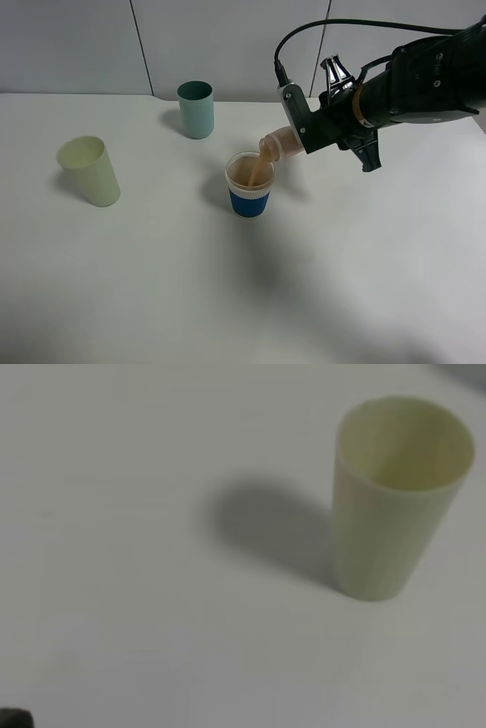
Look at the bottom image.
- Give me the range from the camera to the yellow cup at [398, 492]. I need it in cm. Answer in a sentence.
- The distance from the camera to the yellow cup at [398, 492] is 28.8 cm.
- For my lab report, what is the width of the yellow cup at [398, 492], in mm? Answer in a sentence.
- A gripper closing on the yellow cup at [398, 492] needs an opening of about 58 mm.
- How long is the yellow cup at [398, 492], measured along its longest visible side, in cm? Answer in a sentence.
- In the real world, the longest dimension of the yellow cup at [398, 492] is about 10.4 cm.
